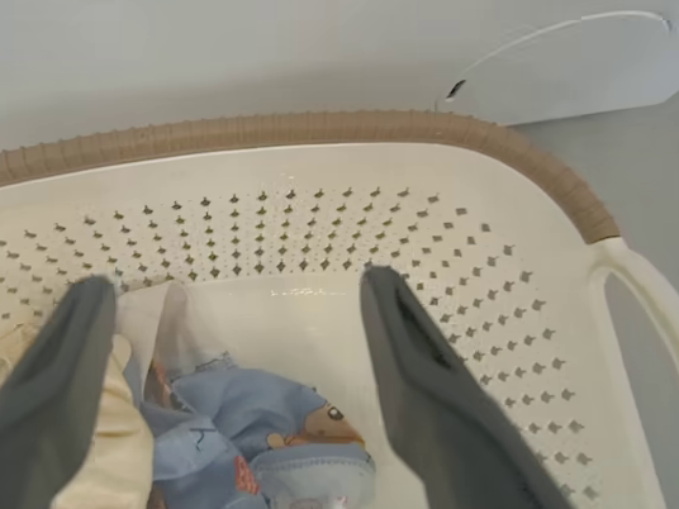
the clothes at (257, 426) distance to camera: 27.7 centimetres
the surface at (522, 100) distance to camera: 34.0 centimetres
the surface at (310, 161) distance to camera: 24.7 centimetres
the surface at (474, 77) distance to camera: 29.7 centimetres
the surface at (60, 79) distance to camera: 20.5 centimetres
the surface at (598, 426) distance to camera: 24.5 centimetres
